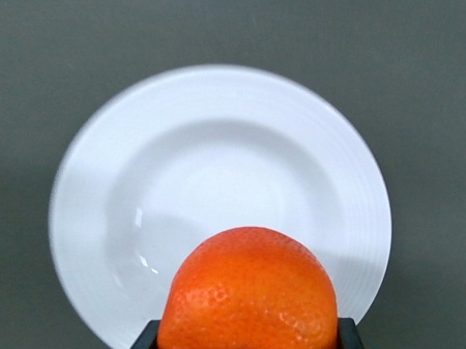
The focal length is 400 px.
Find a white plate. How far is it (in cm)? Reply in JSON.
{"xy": [199, 151], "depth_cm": 26.9}
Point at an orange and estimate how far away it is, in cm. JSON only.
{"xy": [248, 332], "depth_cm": 12.3}
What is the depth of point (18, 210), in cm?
28.2
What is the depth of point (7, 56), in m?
0.256
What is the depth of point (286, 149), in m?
0.268
